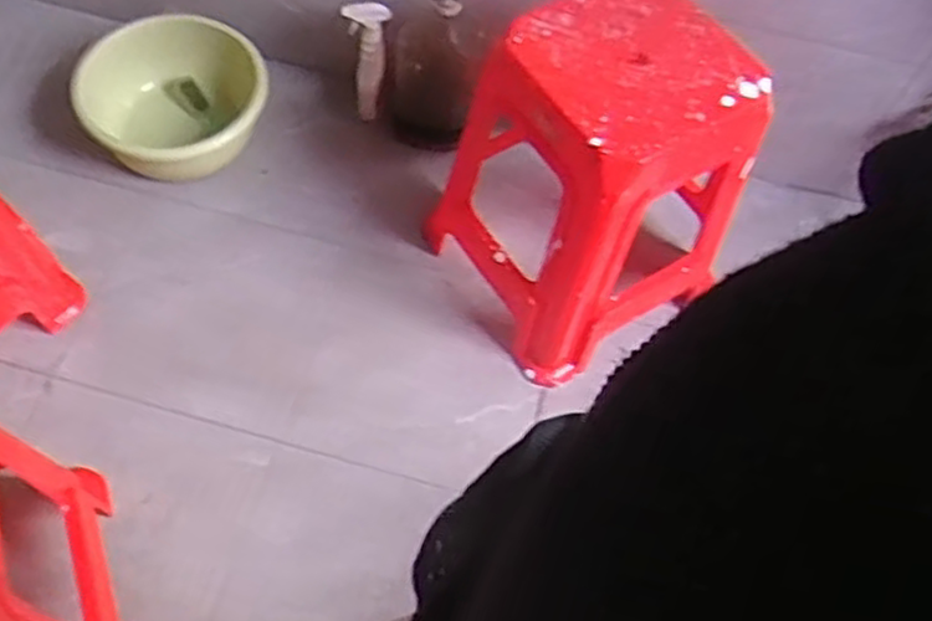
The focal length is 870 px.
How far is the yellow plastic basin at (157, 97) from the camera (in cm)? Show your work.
Edges: (69, 93), (269, 93)
Actual size ≈ 36.7 cm
Size in pixels = 269 − 69 = 200 px
Distance = focal length × actual size ÷ size in pixels = 870 × 36.7 ÷ 200 = 159.6 cm
